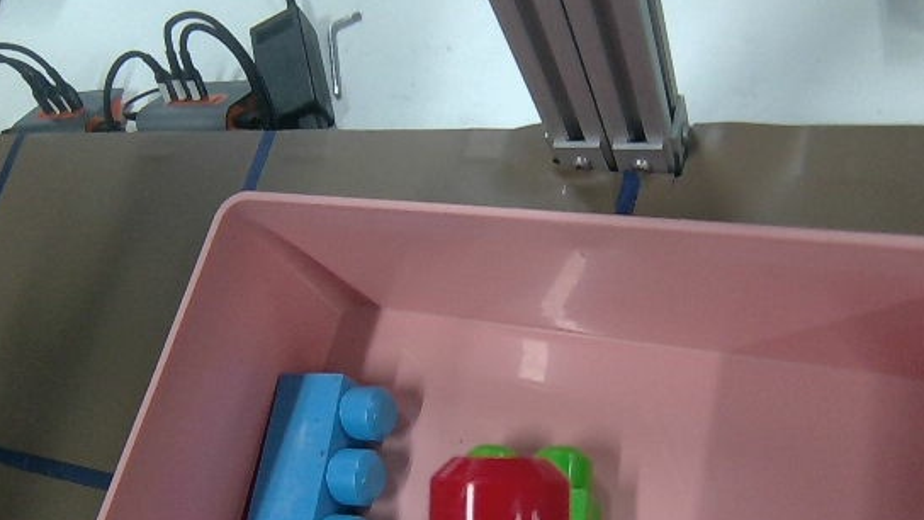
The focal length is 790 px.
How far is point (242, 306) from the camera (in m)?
0.375
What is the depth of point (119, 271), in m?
0.525
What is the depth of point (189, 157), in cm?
53.9
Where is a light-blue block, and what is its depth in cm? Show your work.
Pixel: (321, 476)
Edge pixels: (260, 463), (382, 486)
Span in the image = √((382 − 260)² + (486 − 463)²) = 124 px
Physical span ≈ 6.1 cm
Depth = focal length × physical span ÷ span in the image = 790 × 6.1 ÷ 124 = 38.9 cm
